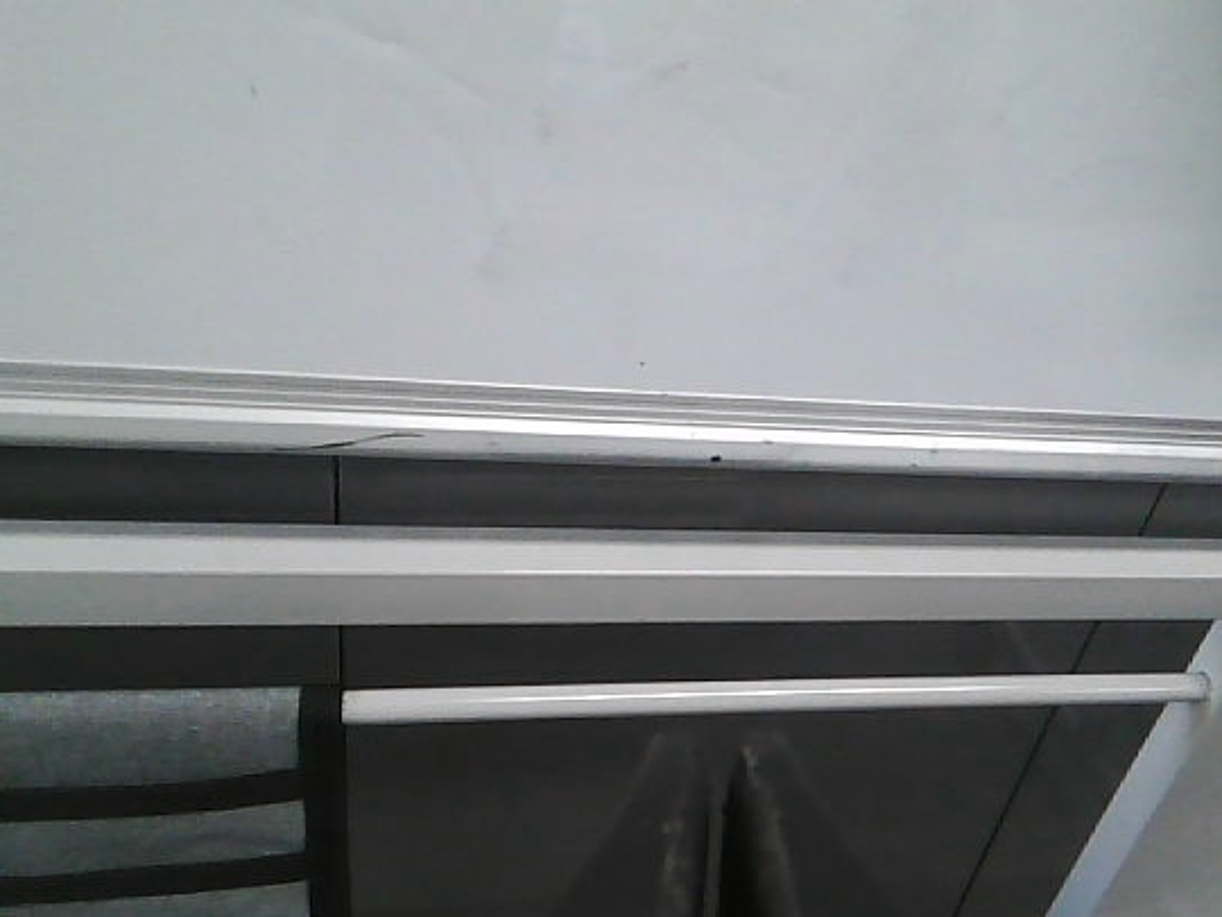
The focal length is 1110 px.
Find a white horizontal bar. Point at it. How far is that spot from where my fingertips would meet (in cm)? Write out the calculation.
Where the fingertips would meet: at (719, 815), depth ≈ 11.6 cm
White horizontal bar: at (766, 700), depth ≈ 35.5 cm
Forward = object depth − fingertip depth = 35.5 − 11.6 = 23.9 cm
Right of the fingertips ≈ 1.4 cm
Down from the fingertips ≈ 3.2 cm
Total distance = √(forward² + right² + down²) = √(23.9² + 1.4² + 3.2²) = 24.2 cm
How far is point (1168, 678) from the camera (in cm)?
39.6
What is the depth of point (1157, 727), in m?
0.421
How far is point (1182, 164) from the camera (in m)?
0.267
